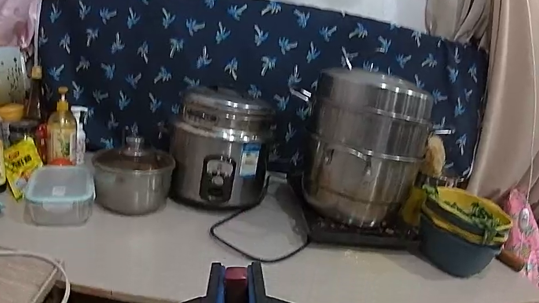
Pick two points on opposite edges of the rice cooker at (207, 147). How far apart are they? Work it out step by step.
Actual span ~ 22.2 cm
Edges: (171, 143), (266, 155)
Span in pixels = sqrt((266 - 171)**2 + (155 - 143)**2) = 96 px
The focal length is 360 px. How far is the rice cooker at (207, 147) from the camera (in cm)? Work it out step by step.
Depth = focal length * actual span / span in pixels = 360 * 22.2 / 96 = 83.2 cm
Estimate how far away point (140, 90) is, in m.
1.024
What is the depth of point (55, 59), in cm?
96.8
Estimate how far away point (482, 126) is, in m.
0.925
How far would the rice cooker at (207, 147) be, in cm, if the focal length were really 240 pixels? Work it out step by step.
Depth = focal length * actual span / span in pixels = 240 * 22.2 / 96 = 55.5 cm
